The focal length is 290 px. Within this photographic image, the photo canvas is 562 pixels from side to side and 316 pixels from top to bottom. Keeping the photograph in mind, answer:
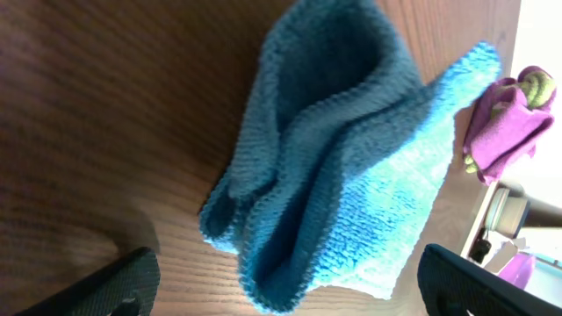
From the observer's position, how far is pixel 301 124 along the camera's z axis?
8.4cm

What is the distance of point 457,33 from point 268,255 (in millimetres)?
283

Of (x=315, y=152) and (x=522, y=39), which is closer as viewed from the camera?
(x=315, y=152)

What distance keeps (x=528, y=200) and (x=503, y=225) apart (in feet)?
0.47

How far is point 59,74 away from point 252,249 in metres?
0.07

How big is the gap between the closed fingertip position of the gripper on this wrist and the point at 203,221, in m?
0.03

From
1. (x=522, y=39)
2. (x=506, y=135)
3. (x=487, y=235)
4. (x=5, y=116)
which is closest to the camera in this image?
(x=5, y=116)

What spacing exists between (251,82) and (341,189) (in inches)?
2.10

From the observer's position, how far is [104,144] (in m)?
0.08

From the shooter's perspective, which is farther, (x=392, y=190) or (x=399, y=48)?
(x=392, y=190)

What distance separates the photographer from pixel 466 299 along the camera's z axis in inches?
2.60

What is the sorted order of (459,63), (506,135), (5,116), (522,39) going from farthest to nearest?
(522,39), (506,135), (459,63), (5,116)

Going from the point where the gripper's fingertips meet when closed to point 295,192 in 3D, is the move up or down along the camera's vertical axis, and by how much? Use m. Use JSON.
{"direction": "up", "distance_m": 0.022}

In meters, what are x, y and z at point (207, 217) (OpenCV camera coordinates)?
(-0.029, 0.023, 0.110)

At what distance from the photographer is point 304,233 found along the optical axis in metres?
0.10

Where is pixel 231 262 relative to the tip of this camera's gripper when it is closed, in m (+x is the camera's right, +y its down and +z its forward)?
(-0.024, 0.016, 0.039)

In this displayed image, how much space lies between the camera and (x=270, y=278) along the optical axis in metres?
0.10

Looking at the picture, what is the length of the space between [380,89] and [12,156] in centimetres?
9.4

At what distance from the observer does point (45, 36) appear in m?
0.07

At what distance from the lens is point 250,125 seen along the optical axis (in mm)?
80

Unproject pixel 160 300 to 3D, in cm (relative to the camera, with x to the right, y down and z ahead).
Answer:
(-4.8, 5.6, 11.1)

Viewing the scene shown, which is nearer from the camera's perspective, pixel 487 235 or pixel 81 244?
pixel 81 244

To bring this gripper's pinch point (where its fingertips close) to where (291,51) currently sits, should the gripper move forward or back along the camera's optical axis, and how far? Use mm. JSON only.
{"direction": "back", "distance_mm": 17}

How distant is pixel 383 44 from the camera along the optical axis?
0.248 ft

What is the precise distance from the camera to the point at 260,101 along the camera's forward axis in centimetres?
7.7

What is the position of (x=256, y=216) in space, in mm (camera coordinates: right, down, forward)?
(-8, 18, 89)

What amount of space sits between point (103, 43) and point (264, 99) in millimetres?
44
